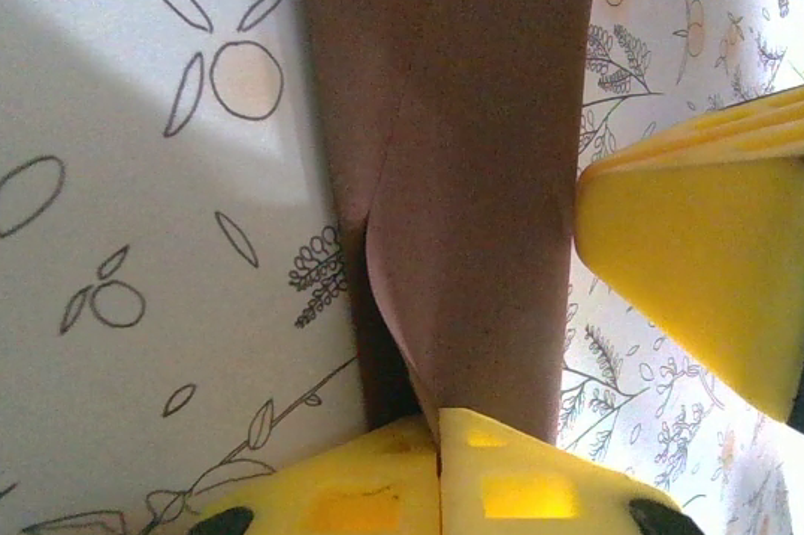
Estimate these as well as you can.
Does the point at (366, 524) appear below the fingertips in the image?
Yes.
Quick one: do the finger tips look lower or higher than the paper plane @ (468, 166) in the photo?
Lower.
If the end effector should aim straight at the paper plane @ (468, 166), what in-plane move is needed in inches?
0.2 in right, 1.6 in up.
